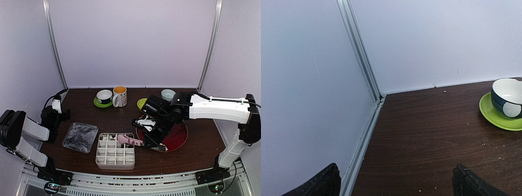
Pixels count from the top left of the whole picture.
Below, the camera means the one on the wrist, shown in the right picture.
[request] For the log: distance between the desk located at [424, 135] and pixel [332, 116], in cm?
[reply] 21.0 cm
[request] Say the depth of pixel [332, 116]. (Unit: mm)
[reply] 282 mm
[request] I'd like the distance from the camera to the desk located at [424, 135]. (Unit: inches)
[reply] 11.7 in
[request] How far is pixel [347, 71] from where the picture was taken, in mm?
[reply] 367 mm
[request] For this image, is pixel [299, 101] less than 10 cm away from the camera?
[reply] no
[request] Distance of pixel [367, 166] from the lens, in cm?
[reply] 26.2 cm
